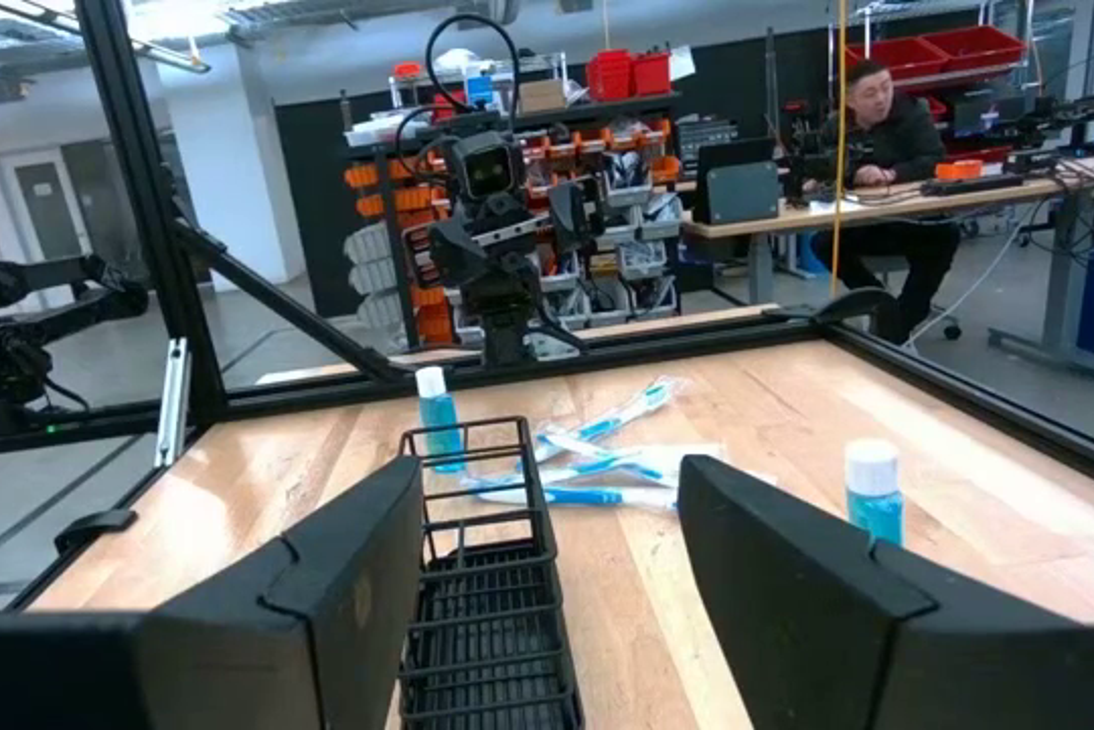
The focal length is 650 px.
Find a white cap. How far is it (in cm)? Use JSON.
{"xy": [870, 453], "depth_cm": 31.1}
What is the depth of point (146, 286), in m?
0.952
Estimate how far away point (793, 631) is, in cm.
7.3
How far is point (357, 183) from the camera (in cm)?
254.9
